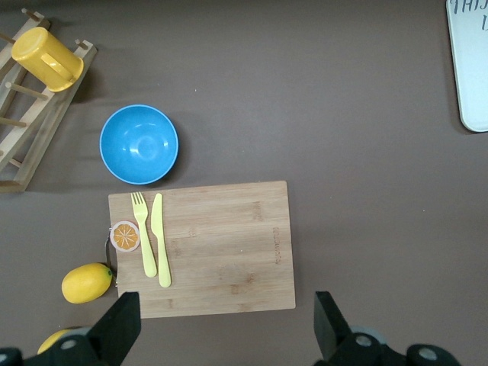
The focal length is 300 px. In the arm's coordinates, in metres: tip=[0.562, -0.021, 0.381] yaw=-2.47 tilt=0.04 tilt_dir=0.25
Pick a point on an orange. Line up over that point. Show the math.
Orange: pixel (124, 232)
Going straight down, the gripper lands at: (248, 205)
Gap right in the picture ≈ -0.228 m
Gap up in the picture ≈ -0.046 m
Picture right, in the arm's axes = (cos(yaw), sin(yaw)) = (cos(-2.47), sin(-2.47)) = (-0.783, -0.622)
Picture up, in the arm's axes = (-sin(yaw), cos(yaw)) = (0.622, -0.783)
Move = gap right × picture right + gap up × picture up = -0.228 × (-0.783, -0.622) + (-0.046) × (0.622, -0.783) = (0.150, 0.178) m
New position = tip + move = (0.562, -0.021) + (0.150, 0.178) = (0.712, 0.157) m
Distance to move = √(0.150² + 0.178²) = 0.233 m
Lined up to begin with (within 0.02 m)? 0.233 ≥ 0.02, so no
